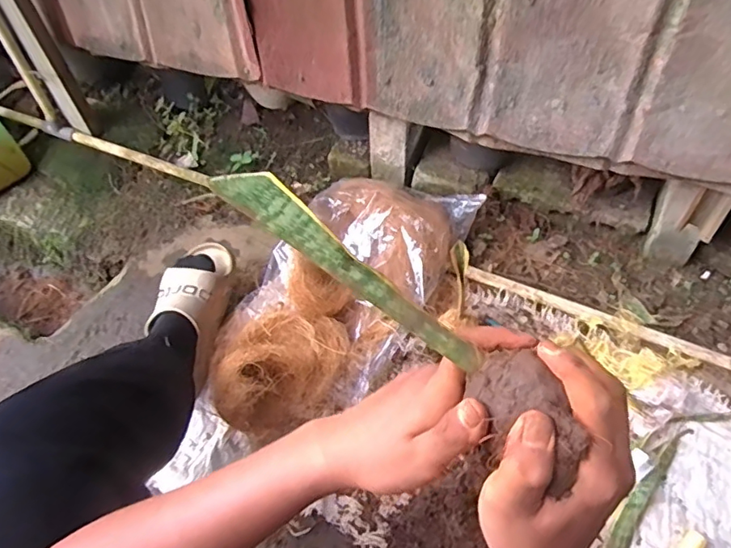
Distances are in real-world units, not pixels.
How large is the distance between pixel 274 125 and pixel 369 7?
578mm

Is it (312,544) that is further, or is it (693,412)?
(693,412)

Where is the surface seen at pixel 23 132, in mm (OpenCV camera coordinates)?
(-809, -334, 1258)

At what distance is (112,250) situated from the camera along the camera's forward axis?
3.547ft

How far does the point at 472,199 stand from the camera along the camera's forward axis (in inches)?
39.90

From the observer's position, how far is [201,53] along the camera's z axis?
0.97 metres

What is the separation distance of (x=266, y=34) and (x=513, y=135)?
434 mm

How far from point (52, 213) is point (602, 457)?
1.20 meters

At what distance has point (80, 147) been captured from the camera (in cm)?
117.0

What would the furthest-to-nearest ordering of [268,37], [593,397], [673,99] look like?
[268,37]
[673,99]
[593,397]

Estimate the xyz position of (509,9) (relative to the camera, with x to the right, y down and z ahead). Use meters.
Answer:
(0.184, -0.338, 0.685)

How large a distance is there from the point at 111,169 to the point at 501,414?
112.8 cm

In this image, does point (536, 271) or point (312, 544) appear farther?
point (536, 271)

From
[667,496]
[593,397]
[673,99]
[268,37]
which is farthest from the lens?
[268,37]

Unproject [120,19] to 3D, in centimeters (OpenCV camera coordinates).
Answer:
(-45.0, -46.8, 97.8)

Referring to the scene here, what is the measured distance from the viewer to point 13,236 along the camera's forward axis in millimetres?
1177

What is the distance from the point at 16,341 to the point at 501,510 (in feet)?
3.10

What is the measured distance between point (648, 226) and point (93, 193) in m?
1.13

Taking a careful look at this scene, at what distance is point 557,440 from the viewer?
271mm

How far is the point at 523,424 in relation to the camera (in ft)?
0.90

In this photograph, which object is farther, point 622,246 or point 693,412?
point 622,246

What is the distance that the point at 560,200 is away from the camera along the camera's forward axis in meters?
1.04

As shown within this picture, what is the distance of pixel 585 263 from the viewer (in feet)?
3.32
